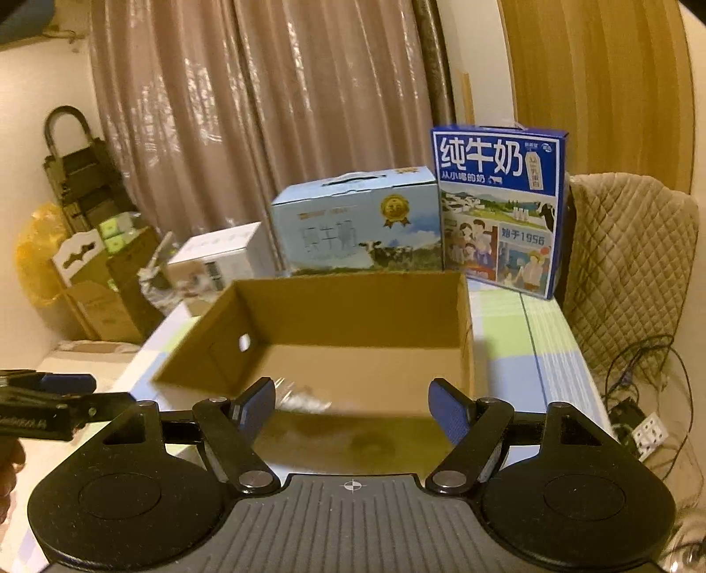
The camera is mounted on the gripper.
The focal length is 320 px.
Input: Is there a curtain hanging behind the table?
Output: Yes, a shiny brownish curtain hangs behind the table.
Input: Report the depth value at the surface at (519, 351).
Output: The camera sees the surface at (519, 351) at a depth of 417 mm.
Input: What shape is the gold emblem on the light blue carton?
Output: Round, like a rosette
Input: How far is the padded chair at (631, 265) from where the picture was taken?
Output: The range from the camera to the padded chair at (631, 265) is 500 mm.
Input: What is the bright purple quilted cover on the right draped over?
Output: The quilted cover is beige, not purple; it's over a chair.
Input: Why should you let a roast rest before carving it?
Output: Resting helps the meat hold on to its juices when it is cut.
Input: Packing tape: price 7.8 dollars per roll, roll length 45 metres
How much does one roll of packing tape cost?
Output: One roll of packing tape costs 7.8 dollars.
